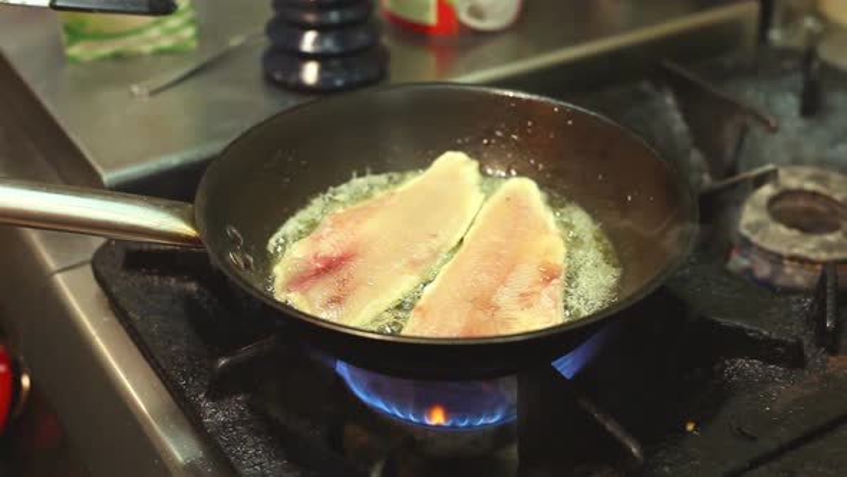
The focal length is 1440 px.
Q1. Give me the depth of the pan rim near (x=461, y=341). Round it.
A1. 66 centimetres.

Q2. For this image, determine the depth of the white fish fillet near (x=381, y=244). Round it.
A2. 82 centimetres.

Q3. Estimate the white fish fillet near (x=381, y=244)'s real width, not how big it looks in the image. Round it.
A3. 6 centimetres.

Q4. What's the 3D distance the white fish fillet near (x=381, y=244) to the pan rim near (x=461, y=341)? Round it.
A4. 17 centimetres.

Q5. How long is the pan rim near (x=461, y=341) physically? Round it.
A5. 25 centimetres.

